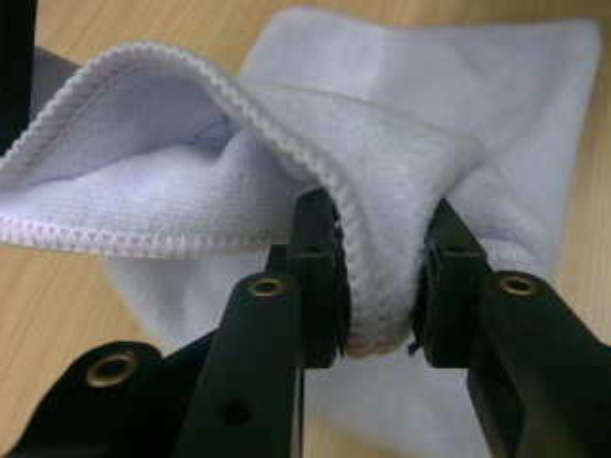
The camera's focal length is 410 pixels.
1. Next, the distance between pixel (569, 31) and the white towel at (432, 86). (Unit: inches) Tell me briefly.
The distance from pixel (569, 31) to the white towel at (432, 86) is 2.9 inches.
2. Next, the distance between pixel (222, 81) and pixel (600, 394). (Unit: inches) Tell me briefly.
The distance from pixel (222, 81) to pixel (600, 394) is 3.7 inches.
3. Next, the distance between pixel (512, 124) and pixel (474, 340). (Unit: inches) Tell me briefly.
The distance from pixel (512, 124) to pixel (474, 340) is 6.1 inches.
4. Next, the distance between pixel (413, 165) and pixel (501, 338). (Unit: inches) Tell me briefly.
The distance from pixel (413, 165) to pixel (501, 338) is 1.9 inches.
